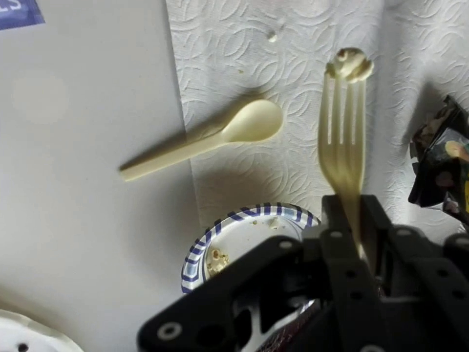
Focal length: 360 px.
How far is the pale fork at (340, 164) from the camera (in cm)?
17.2
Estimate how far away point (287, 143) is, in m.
0.333
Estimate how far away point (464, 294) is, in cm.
9.0
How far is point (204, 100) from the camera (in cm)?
29.4
